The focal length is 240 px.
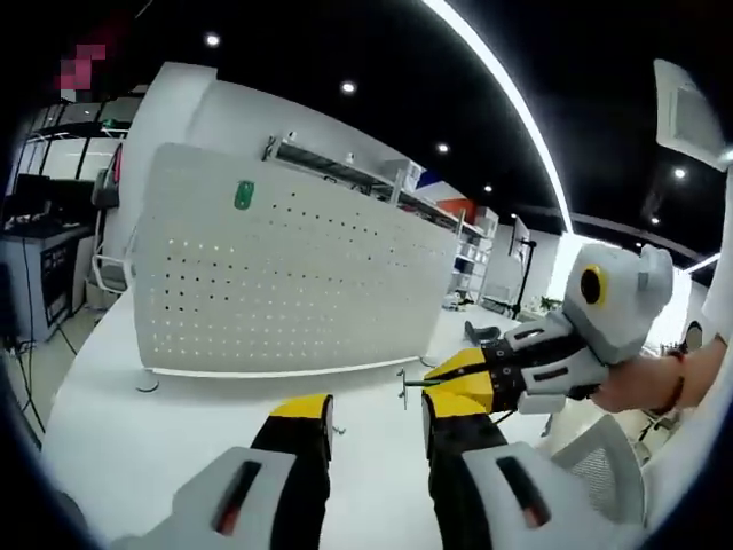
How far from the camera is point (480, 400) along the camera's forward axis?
5.02 inches

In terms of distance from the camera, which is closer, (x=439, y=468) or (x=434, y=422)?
(x=439, y=468)

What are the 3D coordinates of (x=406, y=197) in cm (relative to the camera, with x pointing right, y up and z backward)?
(45.2, 112.8, -315.9)

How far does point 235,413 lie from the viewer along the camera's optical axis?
28.5 centimetres

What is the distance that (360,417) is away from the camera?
371 mm

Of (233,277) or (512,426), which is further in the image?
(512,426)

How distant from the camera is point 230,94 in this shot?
176.7cm

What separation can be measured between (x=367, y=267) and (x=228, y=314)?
276 millimetres

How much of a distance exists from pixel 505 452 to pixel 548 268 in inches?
241.50

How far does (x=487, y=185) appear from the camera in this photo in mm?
4328

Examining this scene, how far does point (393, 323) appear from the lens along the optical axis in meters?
0.575

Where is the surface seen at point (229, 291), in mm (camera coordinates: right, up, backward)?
(-226, -18, -335)

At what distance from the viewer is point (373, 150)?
3121mm

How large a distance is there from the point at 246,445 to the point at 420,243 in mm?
525

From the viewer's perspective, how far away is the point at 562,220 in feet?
13.725

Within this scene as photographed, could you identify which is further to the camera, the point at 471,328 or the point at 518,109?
the point at 518,109

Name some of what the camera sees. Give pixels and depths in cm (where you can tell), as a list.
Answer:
- white pegboard panel (286,287): 39.3 cm
- green plate (245,195): 31.2 cm
- white table (138,441)

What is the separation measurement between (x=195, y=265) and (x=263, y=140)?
2657 millimetres
